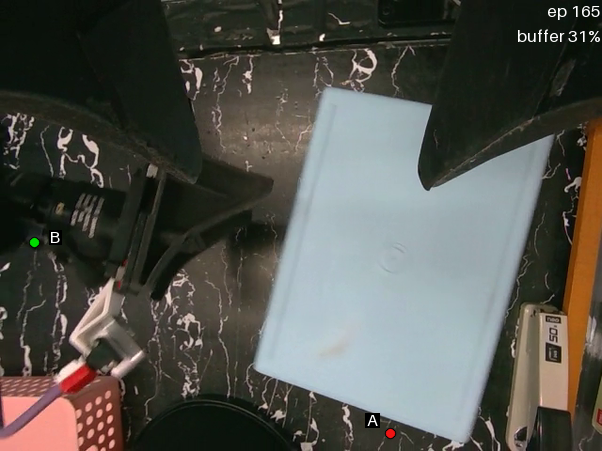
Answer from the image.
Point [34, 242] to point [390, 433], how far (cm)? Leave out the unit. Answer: 37.6
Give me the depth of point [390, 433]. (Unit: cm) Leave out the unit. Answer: 39.0
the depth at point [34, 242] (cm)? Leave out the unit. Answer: 25.4
